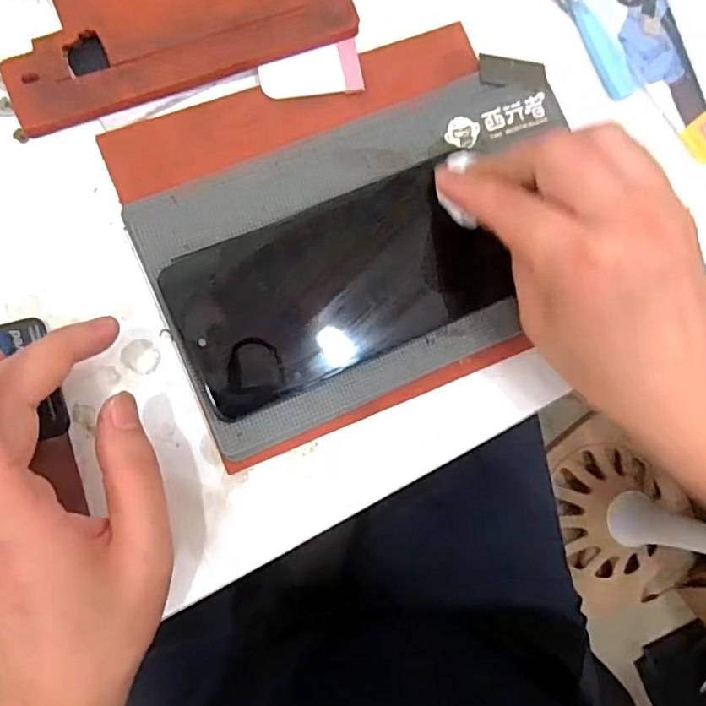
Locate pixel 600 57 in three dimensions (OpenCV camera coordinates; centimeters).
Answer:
(13.0, -15.7, 32.1)

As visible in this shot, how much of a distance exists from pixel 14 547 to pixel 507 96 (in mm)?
296

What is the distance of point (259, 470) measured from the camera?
0.270 meters

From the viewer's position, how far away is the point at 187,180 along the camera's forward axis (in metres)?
0.269

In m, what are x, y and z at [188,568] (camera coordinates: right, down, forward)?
(-0.076, 0.099, 0.258)

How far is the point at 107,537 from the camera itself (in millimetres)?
203

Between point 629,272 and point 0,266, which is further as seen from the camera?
point 0,266

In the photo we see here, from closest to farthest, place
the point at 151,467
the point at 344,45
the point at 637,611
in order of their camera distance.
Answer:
the point at 151,467
the point at 344,45
the point at 637,611

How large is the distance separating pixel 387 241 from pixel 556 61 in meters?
0.146

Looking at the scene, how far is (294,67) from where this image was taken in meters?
0.285

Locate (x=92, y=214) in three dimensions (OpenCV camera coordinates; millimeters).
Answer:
(-124, -65, 266)

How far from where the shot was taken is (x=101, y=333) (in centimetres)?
22.1

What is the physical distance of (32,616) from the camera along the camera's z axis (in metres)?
0.180

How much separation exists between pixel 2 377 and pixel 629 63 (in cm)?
34.0

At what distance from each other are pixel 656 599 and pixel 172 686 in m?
0.940

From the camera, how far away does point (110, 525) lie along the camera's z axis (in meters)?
0.207

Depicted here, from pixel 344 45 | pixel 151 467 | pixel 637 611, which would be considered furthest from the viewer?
pixel 637 611

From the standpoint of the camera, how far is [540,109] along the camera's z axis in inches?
12.15

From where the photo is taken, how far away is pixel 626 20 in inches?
12.76

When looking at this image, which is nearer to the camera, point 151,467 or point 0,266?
point 151,467

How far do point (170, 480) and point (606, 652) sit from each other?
1125 mm

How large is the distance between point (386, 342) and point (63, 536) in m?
0.157
